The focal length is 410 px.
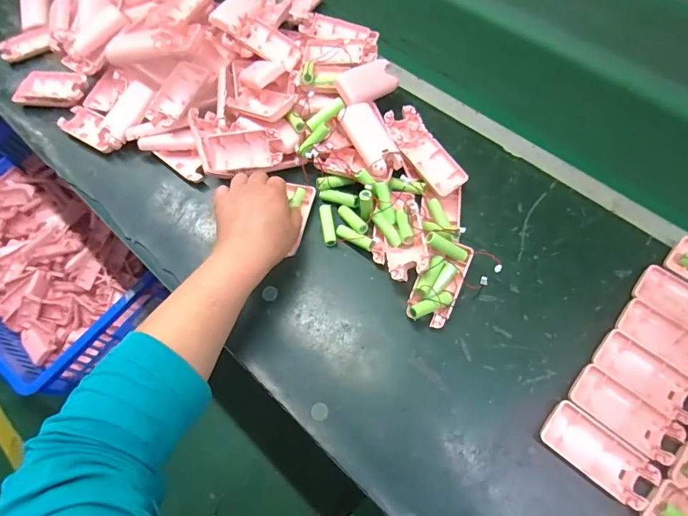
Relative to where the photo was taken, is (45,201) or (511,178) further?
(45,201)

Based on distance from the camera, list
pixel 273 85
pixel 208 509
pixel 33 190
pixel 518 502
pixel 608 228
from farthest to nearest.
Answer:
1. pixel 33 190
2. pixel 208 509
3. pixel 273 85
4. pixel 608 228
5. pixel 518 502

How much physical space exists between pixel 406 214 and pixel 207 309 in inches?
9.37

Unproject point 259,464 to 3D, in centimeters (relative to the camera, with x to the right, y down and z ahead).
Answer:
(-20.7, 50.5, 98.9)

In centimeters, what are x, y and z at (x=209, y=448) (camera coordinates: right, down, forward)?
(-32.4, 46.1, 98.0)

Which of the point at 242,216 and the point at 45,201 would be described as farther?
the point at 45,201

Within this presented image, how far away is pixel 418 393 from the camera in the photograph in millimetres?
407

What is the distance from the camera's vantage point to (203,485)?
96.1 centimetres

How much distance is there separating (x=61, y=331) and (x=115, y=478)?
2.681 feet

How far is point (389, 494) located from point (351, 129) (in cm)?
38.5

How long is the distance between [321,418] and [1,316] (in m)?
0.921

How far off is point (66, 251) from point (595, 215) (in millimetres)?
1125

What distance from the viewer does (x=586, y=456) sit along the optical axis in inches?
14.73

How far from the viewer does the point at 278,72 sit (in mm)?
490

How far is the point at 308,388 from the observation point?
41.8 centimetres

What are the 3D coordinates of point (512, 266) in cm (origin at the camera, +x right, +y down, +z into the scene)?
(19.1, 0.9, 46.0)

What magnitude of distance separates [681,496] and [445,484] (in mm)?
198

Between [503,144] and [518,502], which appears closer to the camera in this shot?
[518,502]

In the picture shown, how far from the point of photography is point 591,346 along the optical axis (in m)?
0.413

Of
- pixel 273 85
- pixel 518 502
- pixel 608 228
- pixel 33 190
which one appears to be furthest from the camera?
pixel 33 190

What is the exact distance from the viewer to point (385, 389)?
1.347 feet

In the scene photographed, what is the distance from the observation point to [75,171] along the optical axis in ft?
1.754

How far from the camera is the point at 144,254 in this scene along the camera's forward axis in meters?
0.489
